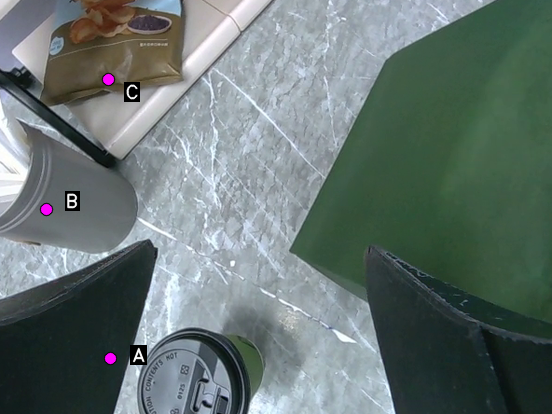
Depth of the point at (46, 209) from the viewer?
Close to 13.0 in.
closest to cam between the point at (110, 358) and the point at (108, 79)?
The point at (110, 358), by the look of it.
